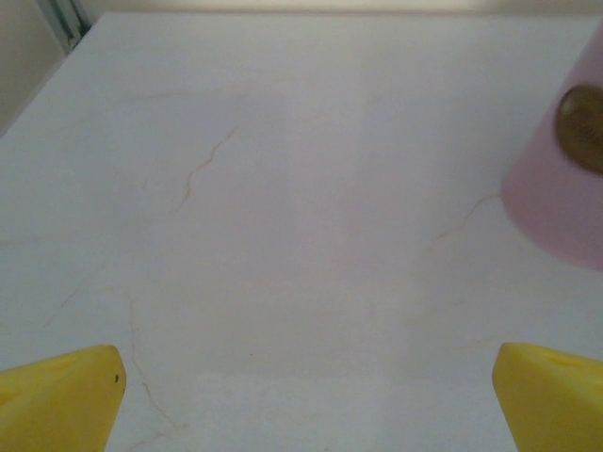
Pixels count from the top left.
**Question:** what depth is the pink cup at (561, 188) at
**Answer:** around 0.215 m

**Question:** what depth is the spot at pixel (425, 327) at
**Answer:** around 0.214 m

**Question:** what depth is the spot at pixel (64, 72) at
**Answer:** around 0.386 m

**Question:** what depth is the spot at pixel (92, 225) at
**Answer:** around 0.264 m

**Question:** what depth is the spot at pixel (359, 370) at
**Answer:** around 0.200 m

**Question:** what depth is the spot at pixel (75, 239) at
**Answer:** around 0.257 m

